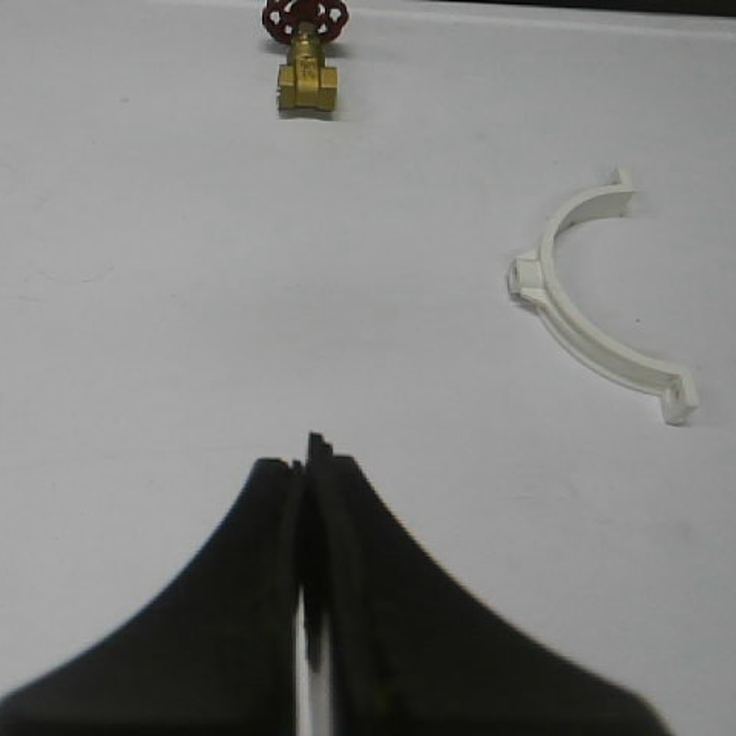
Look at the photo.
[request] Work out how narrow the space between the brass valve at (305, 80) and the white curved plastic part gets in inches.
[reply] 5.5
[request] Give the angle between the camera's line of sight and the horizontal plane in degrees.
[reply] 58
